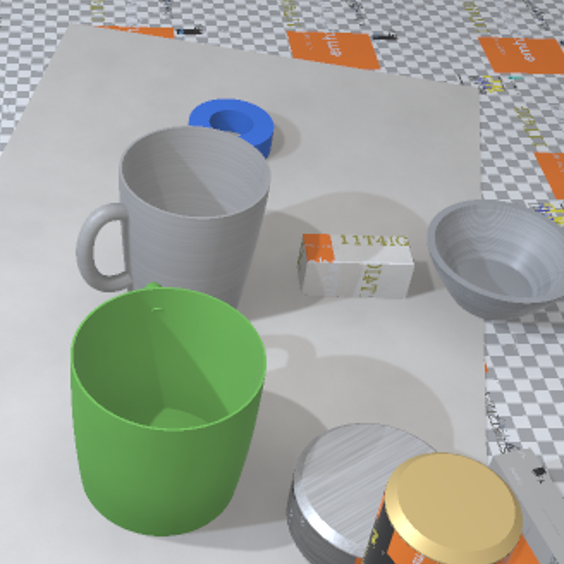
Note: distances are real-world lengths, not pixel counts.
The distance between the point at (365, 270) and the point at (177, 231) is 141 millimeters.
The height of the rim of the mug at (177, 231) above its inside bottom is 86 millimeters.
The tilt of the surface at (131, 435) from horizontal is 90 degrees.
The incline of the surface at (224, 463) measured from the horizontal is 87 degrees.
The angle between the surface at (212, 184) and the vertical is 4 degrees.
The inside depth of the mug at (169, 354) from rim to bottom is 86 millimeters.
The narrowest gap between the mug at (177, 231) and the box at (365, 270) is 35 millimeters.
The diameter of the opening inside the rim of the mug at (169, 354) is 91 millimeters.
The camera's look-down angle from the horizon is 42 degrees.
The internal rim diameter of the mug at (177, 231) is 83 millimeters.
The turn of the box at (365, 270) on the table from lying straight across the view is 6 degrees.
